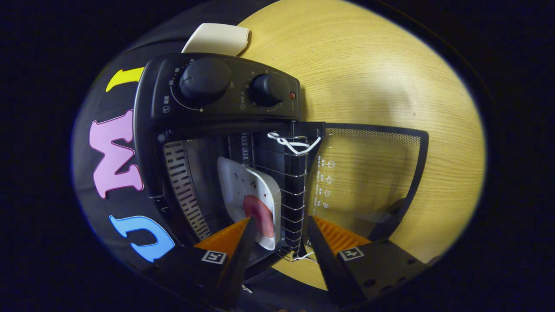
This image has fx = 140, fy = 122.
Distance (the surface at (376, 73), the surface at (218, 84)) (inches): 6.8
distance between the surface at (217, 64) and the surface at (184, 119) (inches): 1.9
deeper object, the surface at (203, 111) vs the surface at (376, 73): surface at (376, 73)
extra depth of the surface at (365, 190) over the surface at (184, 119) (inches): 3.5
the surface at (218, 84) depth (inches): 2.8
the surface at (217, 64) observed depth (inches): 2.6
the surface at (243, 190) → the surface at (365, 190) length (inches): 7.0
